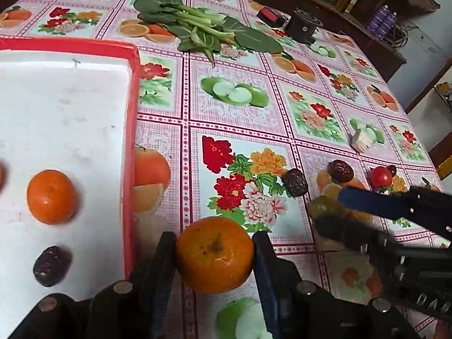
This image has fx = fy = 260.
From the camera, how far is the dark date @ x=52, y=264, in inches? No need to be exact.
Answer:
5 inches
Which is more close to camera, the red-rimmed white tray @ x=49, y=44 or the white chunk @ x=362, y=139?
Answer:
the red-rimmed white tray
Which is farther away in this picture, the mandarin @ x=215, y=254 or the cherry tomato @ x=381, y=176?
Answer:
the cherry tomato
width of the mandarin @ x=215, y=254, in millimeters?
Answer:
32 millimeters
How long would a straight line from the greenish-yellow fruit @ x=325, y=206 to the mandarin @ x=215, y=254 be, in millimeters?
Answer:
157 millimeters
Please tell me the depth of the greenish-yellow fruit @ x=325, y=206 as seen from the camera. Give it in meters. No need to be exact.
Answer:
0.22 meters
